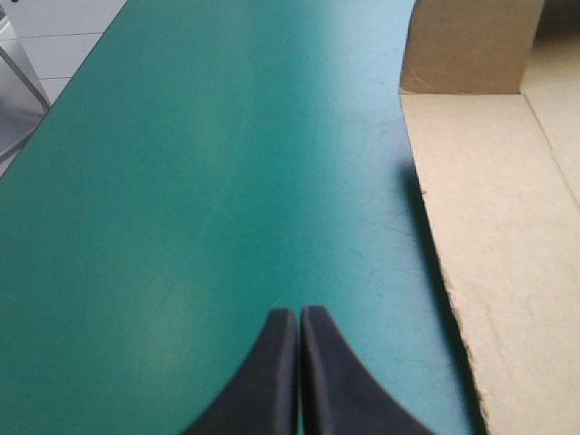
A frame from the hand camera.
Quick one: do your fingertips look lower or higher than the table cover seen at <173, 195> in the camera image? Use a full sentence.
In the camera image, the fingertips appear lower than the table cover seen at <173, 195>.

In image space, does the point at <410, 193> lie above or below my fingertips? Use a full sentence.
The point at <410, 193> appears above the fingertips in the 2D image.

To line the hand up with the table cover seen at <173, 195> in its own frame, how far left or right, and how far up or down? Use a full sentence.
It's 92 mm left and 56 mm down in the gripper's frame.

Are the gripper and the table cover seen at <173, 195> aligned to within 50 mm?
No.

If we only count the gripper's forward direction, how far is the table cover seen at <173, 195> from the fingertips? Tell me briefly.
Approximately 274 mm.

